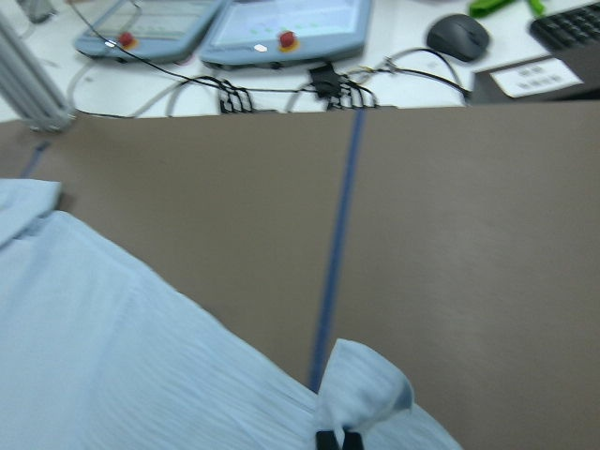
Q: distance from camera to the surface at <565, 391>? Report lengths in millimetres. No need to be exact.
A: 272
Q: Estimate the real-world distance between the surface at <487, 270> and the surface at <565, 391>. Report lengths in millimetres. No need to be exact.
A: 95
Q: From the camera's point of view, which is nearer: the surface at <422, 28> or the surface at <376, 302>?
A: surface at <376, 302>
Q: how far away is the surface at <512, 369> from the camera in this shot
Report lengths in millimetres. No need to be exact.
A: 287
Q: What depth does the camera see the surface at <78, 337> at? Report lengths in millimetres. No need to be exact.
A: 369
